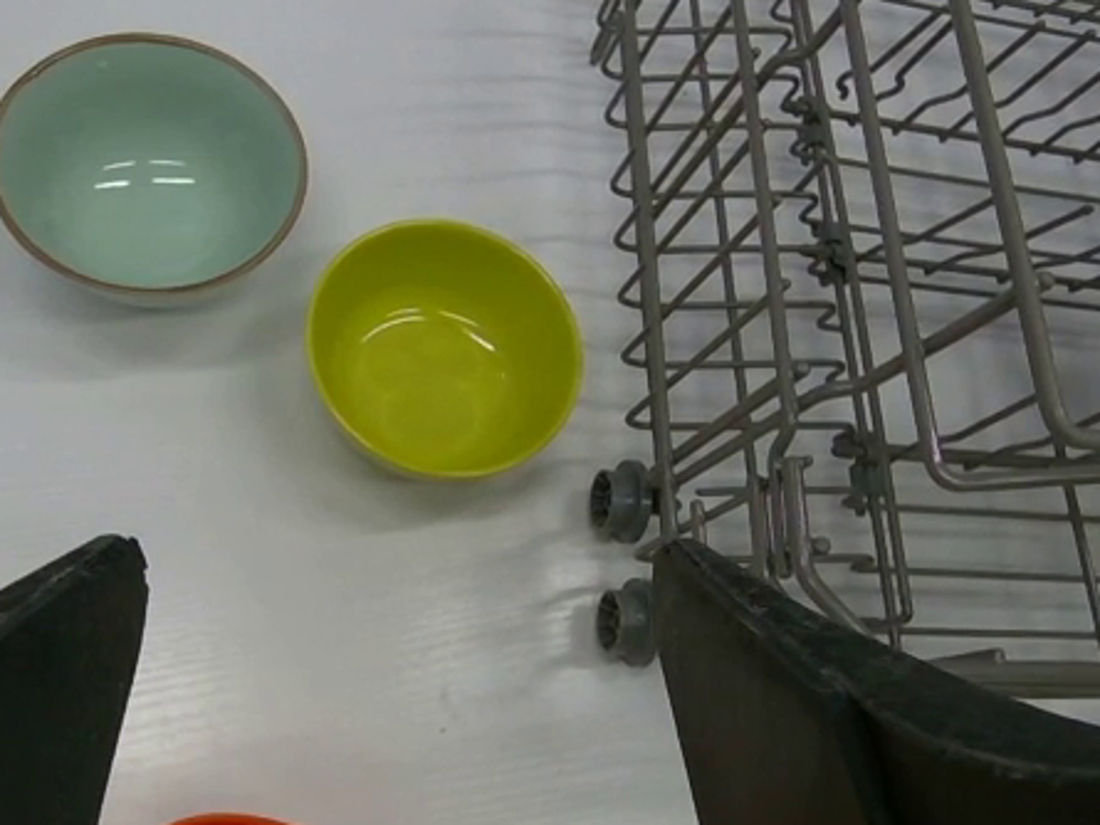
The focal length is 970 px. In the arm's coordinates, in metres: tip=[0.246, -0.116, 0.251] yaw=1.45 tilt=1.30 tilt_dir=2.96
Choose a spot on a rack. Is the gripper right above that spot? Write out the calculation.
Rack: at (923, 347)
Where the gripper would land: (288, 735)
Gap right in the image: about 0.148 m
Gap up in the image: about 0.080 m
Image right, in the arm's axes = (cos(yaw), sin(yaw)) = (cos(1.45), sin(1.45)) = (0.121, 0.993)
Image up, in the arm's axes = (-sin(yaw), cos(yaw)) = (-0.993, 0.121)
Move = gap right * image right + gap up * image up = 0.148 * (0.121, 0.993) + 0.080 * (-0.993, 0.121) = (-0.062, 0.157) m
New position = tip + move = (0.246, -0.116) + (-0.062, 0.157) = (0.184, 0.041) m
Length of the move = sqrt((-0.062)^2 + 0.157^2) = 0.169 m
Lined up (within 0.02 m)? 0.169 >= 0.02, so no
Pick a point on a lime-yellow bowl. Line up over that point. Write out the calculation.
Lime-yellow bowl: at (441, 332)
Where the gripper would land: (288, 735)
Gap right in the image: about 0.057 m
Gap up in the image: about 0.175 m
Image right, in the arm's axes = (cos(yaw), sin(yaw)) = (cos(1.45), sin(1.45)) = (0.121, 0.993)
Image up, in the arm's axes = (-sin(yaw), cos(yaw)) = (-0.993, 0.121)
Move = gap right * image right + gap up * image up = 0.057 * (0.121, 0.993) + 0.175 * (-0.993, 0.121) = (-0.167, 0.078) m
New position = tip + move = (0.246, -0.116) + (-0.167, 0.078) = (0.079, -0.038) m
Length of the move = sqrt((-0.167)^2 + 0.078^2) = 0.184 m
Lined up before the move (within 0.02 m)? 0.184 >= 0.02, so no
